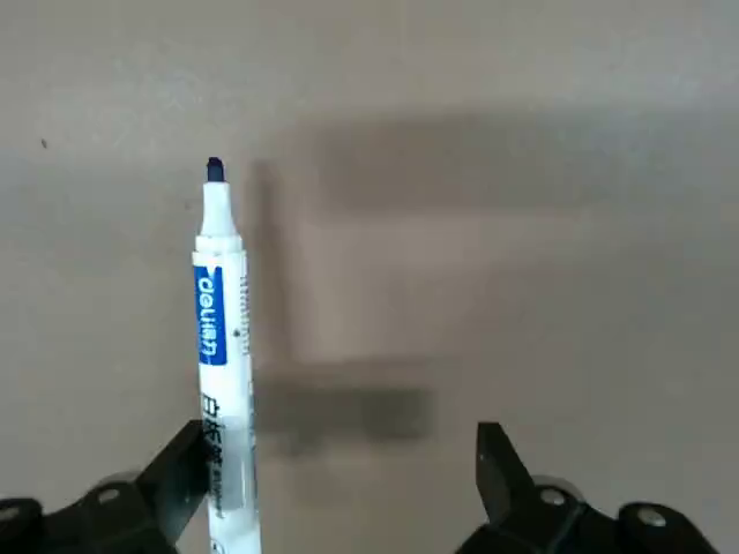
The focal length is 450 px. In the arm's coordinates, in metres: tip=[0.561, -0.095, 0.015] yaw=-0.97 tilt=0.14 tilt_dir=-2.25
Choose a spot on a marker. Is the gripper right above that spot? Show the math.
Marker: at (223, 381)
Spot straight below the gripper: (348, 405)
Offset right in the picture ~ -0.033 m
Offset up in the picture ~ 0.032 m
Picture right, in the arm's axes = (cos(yaw), sin(yaw)) = (cos(-0.97), sin(-0.97)) = (0.565, -0.825)
Picture up, in the arm's axes = (-sin(yaw), cos(yaw)) = (0.825, 0.565)
Move = offset right * picture right + offset up * picture up = -0.033 * (0.565, -0.825) + 0.032 * (0.825, 0.565) = (0.008, 0.045) m
Target = tip + move = (0.561, -0.095) + (0.008, 0.045) = (0.569, -0.050) m
Length of the move = sqrt(0.008**2 + 0.045**2) = 0.046 m
Lined up (within 0.02 m)? 0.046 >= 0.02, so no
